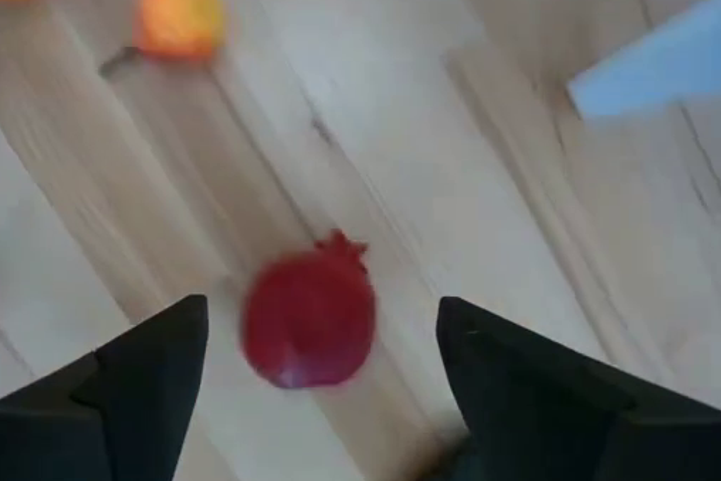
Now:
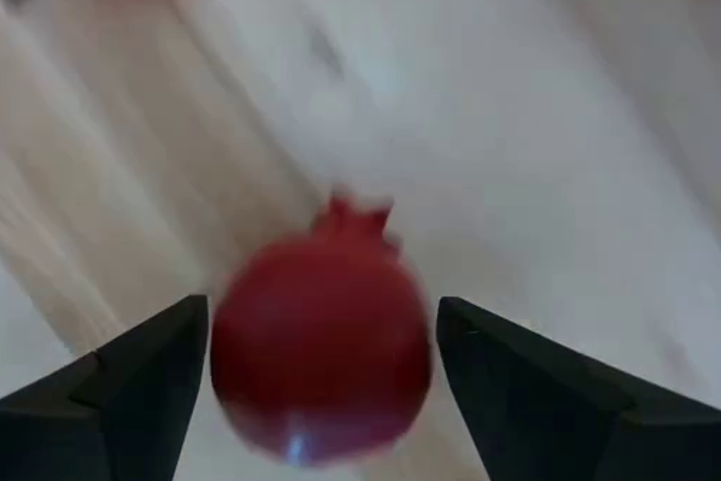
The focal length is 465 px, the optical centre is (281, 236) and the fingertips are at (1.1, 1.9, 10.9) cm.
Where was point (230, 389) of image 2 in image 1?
[250, 344]
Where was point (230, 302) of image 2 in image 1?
[252, 297]
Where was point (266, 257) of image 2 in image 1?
[279, 268]
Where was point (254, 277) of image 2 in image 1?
[270, 281]
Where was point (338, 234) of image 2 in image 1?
[330, 259]
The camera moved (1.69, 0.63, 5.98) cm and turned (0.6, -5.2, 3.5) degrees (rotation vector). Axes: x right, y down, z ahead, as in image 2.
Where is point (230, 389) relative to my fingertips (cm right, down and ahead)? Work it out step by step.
In image 1: (250, 344)
Lens distortion: small
Without the rotation = (250, 344) rotated by (-0.6, 5.2, -3.5) degrees = (299, 349)
Shift in x = 299 − 230 = 69 px
Pixels from centre = 299 − 281 = 18 px
Depth = (focal length × move right − pixels from centre × move ahead) ÷ shift = (465 × 1.69 − 18 × 5.98) ÷ 69 = (785.85 − 107.64) ÷ 69 = 678.21 ÷ 69 = 9.8 cm
Right of the camera = (x − centre x) × depth ÷ focal length = (230 − 281) × 9.8 ÷ 465 = -1.1 cm
Down from the camera = (y − centre y) × depth ÷ focal length = (389 − 236) × 9.8 ÷ 465 = 3.2 cm
From the fingertips = (right, down, depth) − fingertips = (-1.1, 3.2, 9.8) − (1.1, 1.9, 10.9) = (-2.2, 1.3, -1.1) cm
Is that point where the fingertips would close? maybe
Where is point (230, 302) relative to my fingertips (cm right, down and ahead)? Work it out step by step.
In image 1: (252, 297)
Lens distortion: small
Without the rotation = (252, 297) rotated by (-0.6, 5.2, -3.5) degrees = (298, 302)
Shift in x = 298 − 230 = 68 px
Pixels from centre = 298 − 281 = 17 px
Depth = (focal length × move right − pixels from centre × move ahead) ÷ shift = (465 × 1.69 − 17 × 5.98) ÷ 68 = (785.85 − 101.66) ÷ 68 = 684.19 ÷ 68 = 10.1 cm
Right of the camera = (x − centre x) × depth ÷ focal length = (230 − 281) × 10.1 ÷ 465 = -1.1 cm
Down from the camera = (y − centre y) × depth ÷ focal length = (302 − 236) × 10.1 ÷ 465 = 1.4 cm
From the fingertips = (right, down, depth) − fingertips = (-1.1, 1.4, 10.1) − (1.1, 1.9, 10.9) = (-2.2, -0.5, -0.8) cm
Is that point where the fingertips would close? maybe
